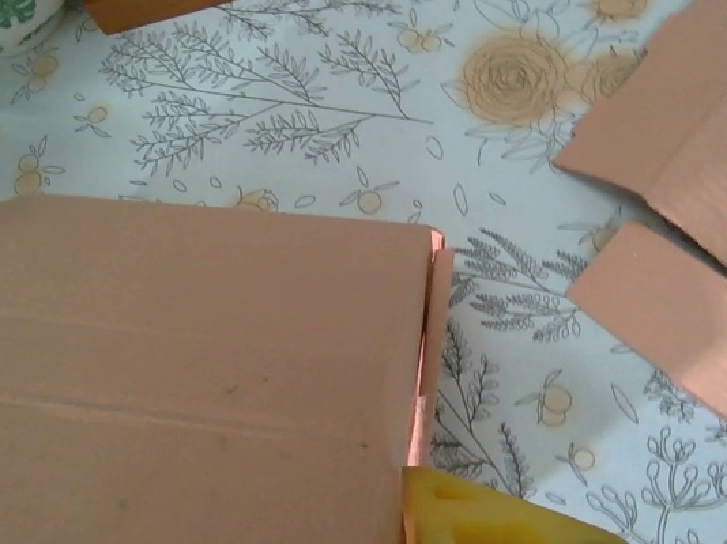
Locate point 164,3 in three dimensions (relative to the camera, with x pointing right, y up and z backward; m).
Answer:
(-0.090, 0.121, -0.243)

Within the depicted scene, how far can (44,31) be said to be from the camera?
9.76 inches

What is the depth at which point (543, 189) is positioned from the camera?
20.0 centimetres

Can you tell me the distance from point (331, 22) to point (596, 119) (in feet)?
0.395

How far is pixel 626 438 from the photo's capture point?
0.557 feet

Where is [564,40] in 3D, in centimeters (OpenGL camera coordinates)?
(8.2, 9.5, -21.9)

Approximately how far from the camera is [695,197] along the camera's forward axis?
0.562 ft

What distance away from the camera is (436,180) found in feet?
0.681

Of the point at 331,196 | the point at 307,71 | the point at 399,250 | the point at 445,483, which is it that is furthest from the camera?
the point at 307,71

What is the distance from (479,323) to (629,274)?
53 millimetres

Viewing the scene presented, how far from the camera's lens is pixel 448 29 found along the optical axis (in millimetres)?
228

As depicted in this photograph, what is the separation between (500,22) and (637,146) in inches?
3.26

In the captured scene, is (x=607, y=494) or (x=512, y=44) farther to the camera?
(x=512, y=44)

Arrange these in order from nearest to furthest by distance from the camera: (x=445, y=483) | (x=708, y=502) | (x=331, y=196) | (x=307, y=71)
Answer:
1. (x=445, y=483)
2. (x=708, y=502)
3. (x=331, y=196)
4. (x=307, y=71)

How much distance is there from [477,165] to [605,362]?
3.40 inches

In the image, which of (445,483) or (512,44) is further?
(512,44)

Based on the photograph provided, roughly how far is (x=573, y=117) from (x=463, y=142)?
0.143 ft

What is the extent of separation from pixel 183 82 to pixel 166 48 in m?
0.022

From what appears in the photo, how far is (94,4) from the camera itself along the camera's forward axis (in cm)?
23.8

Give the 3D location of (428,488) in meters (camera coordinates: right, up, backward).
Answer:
(0.010, -0.033, -0.079)

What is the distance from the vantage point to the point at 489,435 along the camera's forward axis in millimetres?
176

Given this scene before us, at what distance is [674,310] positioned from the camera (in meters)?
0.172

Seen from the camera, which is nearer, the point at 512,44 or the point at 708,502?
the point at 708,502
